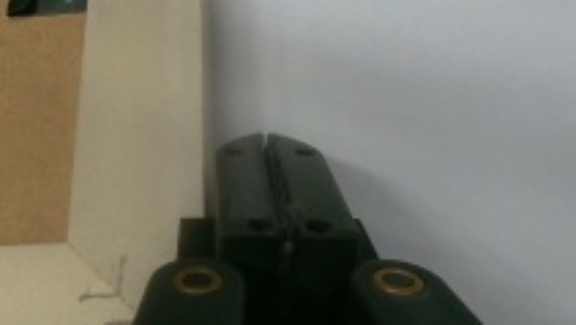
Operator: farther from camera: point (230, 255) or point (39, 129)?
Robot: Point (39, 129).
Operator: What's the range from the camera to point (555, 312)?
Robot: 11.1 centimeters.
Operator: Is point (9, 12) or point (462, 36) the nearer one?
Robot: Point (462, 36).
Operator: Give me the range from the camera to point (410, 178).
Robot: 12.2 centimeters.
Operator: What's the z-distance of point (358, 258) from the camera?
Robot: 8.1 centimeters.
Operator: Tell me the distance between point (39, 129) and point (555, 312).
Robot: 11.9 centimeters.
